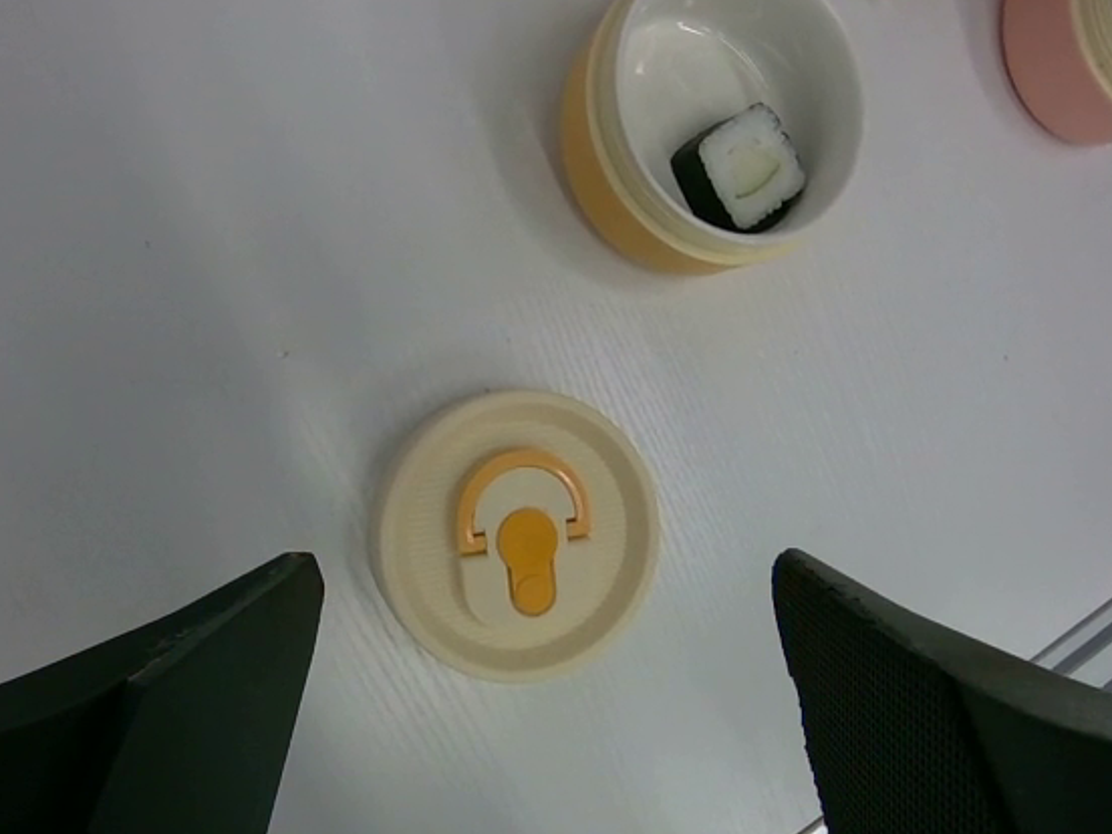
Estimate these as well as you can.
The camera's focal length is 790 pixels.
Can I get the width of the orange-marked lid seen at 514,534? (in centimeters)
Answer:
Maybe 11.6 centimeters.
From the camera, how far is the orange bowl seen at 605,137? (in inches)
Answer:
Looks like 11.1 inches.
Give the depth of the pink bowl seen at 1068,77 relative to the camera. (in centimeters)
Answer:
The camera is 37.3 centimeters from the pink bowl seen at 1068,77.
